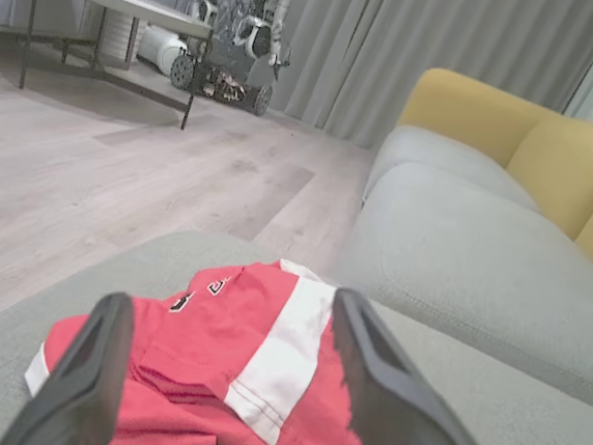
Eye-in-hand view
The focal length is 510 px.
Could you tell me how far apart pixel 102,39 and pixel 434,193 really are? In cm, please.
222.3 cm
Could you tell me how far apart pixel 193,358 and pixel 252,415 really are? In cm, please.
4.8 cm
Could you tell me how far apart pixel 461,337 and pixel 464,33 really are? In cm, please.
335.9 cm
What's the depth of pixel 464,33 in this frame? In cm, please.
362.4 cm
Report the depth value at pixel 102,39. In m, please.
2.729 m
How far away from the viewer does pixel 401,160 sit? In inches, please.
72.4 in
